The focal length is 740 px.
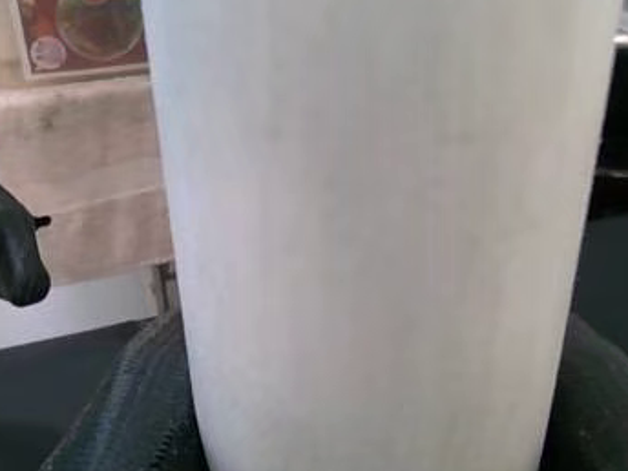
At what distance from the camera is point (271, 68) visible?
0.171 feet

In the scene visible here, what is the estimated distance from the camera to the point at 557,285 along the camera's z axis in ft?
0.192

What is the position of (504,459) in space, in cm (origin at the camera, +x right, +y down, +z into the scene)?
(1.6, 1.9, 6.2)

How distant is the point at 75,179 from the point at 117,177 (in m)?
0.039

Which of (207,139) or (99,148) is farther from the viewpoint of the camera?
(99,148)

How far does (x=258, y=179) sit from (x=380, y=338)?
0.048 ft

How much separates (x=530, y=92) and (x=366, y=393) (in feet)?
0.082

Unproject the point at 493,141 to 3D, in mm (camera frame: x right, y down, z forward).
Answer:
(13, -7, 53)

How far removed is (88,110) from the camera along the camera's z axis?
2.173 ft

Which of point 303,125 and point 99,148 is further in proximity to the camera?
point 99,148

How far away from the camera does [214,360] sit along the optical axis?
60mm

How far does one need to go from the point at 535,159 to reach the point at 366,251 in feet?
0.046

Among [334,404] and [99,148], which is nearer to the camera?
[334,404]

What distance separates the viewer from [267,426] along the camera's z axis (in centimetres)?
5.9

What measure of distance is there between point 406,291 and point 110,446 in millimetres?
29

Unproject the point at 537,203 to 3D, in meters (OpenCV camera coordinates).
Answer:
(0.016, -0.002, 0.055)

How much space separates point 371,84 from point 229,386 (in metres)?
0.026

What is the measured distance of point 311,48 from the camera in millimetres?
51

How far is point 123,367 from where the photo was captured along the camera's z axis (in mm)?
72

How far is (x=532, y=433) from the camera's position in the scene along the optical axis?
6.3 cm

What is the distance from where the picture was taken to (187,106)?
0.056 meters
